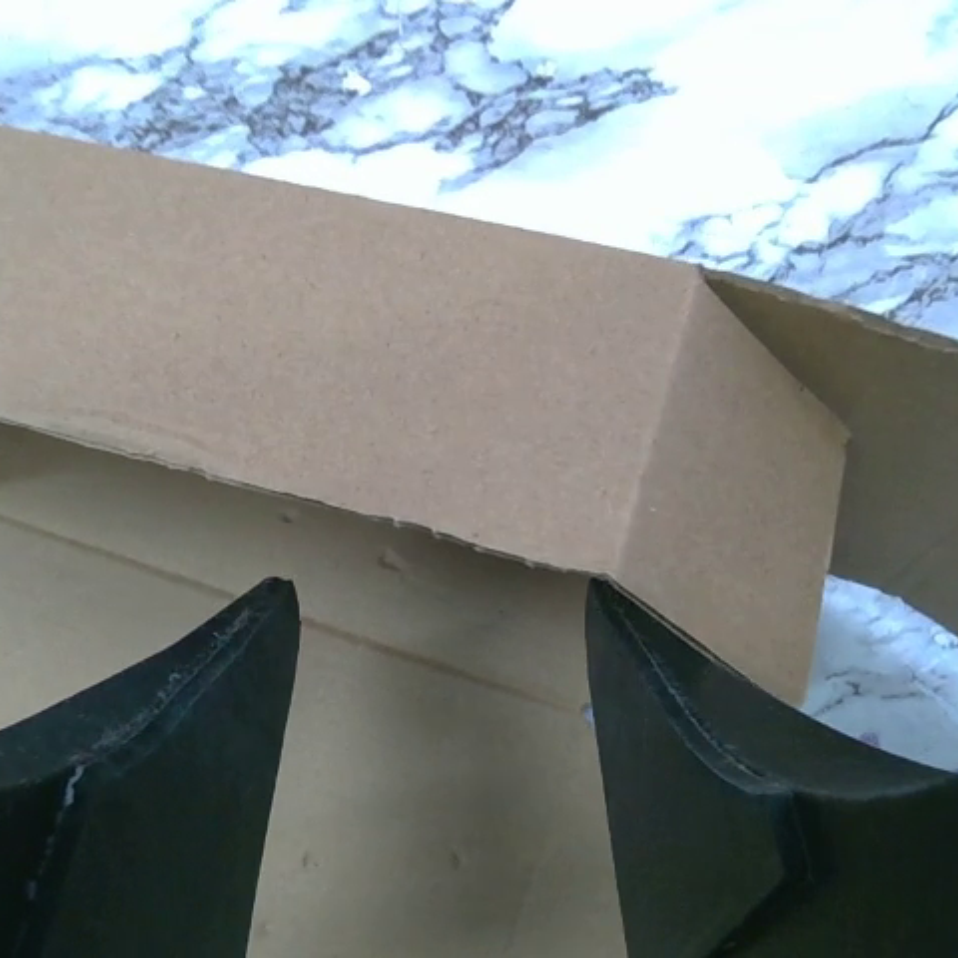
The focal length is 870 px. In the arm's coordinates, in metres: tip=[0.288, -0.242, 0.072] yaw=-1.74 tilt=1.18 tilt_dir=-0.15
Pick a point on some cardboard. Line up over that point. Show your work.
Cardboard: at (222, 380)
Spot straight below the gripper: (439, 598)
Gap right in the picture: about -0.027 m
Gap up in the picture: about 0.024 m
Picture right, in the arm's axes = (cos(yaw), sin(yaw)) = (cos(-1.74), sin(-1.74)) = (-0.168, -0.986)
Picture up, in the arm's axes = (-sin(yaw), cos(yaw)) = (0.986, -0.168)
Move = gap right * picture right + gap up * picture up = -0.027 * (-0.168, -0.986) + 0.024 * (0.986, -0.168) = (0.028, 0.023) m
New position = tip + move = (0.288, -0.242) + (0.028, 0.023) = (0.316, -0.219) m
Length of the move = sqrt(0.028^2 + 0.023^2) = 0.036 m
Lined up already (within 0.02 m)? 0.036 >= 0.02, so no
